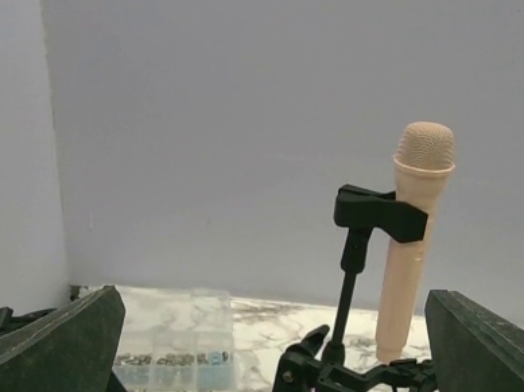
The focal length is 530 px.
> Left or right: where is the microphone seen at (x=423, y=158) relative to the jaws?
right
> How far should I advance the hand so its fingertips are level with the microphone seen at (x=423, y=158)? Measure in cm. A rough figure will do. Just the number.
23
